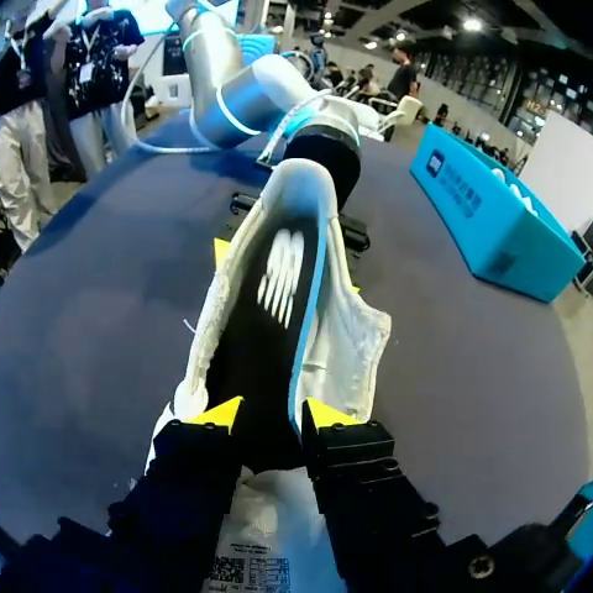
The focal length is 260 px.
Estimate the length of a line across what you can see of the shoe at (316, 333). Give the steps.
Physical size ≈ 10.0 cm
Endpoints: (209, 291), (379, 358)
Size in pixels = sqrt((379 - 209)^2 + (358 - 291)^2) = 183 px
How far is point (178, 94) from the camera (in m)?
3.073
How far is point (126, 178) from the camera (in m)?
0.337
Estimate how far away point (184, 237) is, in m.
0.267
